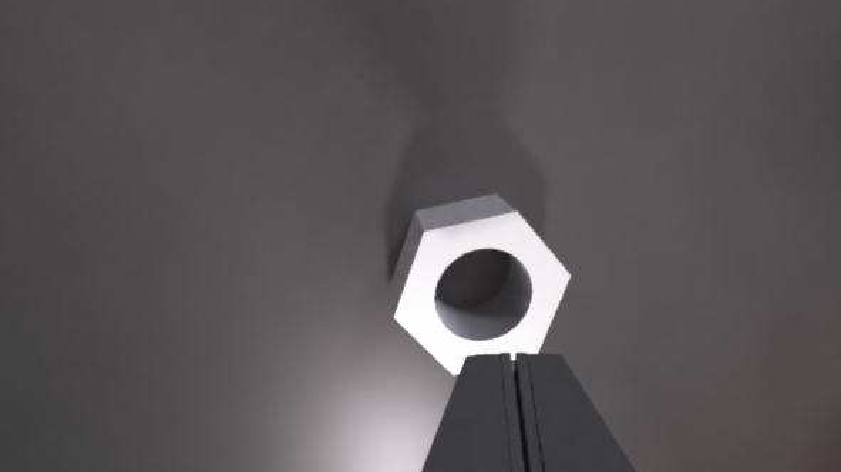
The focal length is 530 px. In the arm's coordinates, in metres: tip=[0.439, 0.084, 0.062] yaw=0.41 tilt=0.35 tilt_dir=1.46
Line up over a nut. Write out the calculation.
Nut: pixel (488, 320)
Going straight down, the gripper lands at: (467, 280)
Gap right in the picture ≈ 0.004 m
Gap up in the picture ≈ -0.007 m
Picture right, in the arm's axes = (cos(yaw), sin(yaw)) = (cos(0.41), sin(0.41)) = (0.917, 0.399)
Picture up, in the arm's axes = (-sin(yaw), cos(yaw)) = (-0.399, 0.917)
Move = gap right × picture right + gap up × picture up = 0.004 × (0.917, 0.399) + (-0.007) × (-0.399, 0.917) = (0.006, -0.005) m
Target = tip + move = (0.439, 0.084) + (0.006, -0.005) = (0.445, 0.079) m
Distance to move = √(0.006² + (-0.005)²) = 0.008 m
Already lined up (within 0.02 m)? 0.008 < 0.02, so yes
